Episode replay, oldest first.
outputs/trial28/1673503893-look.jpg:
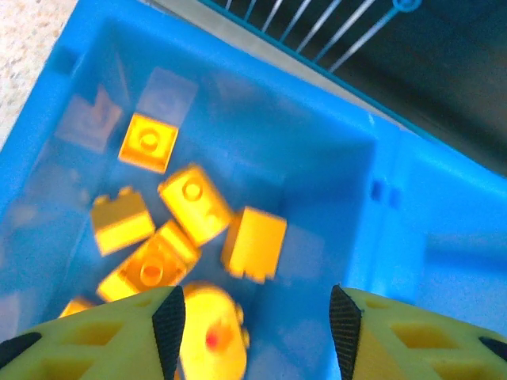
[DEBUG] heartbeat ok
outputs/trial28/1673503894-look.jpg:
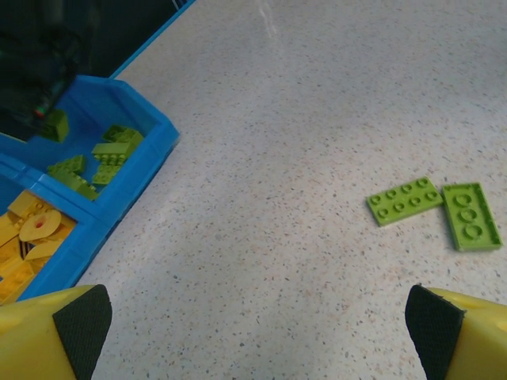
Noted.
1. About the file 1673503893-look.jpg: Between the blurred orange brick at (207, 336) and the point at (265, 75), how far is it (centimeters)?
Approx. 15.3 cm
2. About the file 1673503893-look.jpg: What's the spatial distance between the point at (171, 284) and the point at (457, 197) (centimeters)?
Approx. 18.6 cm
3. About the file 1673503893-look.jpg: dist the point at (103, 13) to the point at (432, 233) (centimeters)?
Approx. 28.3 cm
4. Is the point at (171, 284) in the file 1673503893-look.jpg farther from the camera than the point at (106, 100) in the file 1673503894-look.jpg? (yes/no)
No
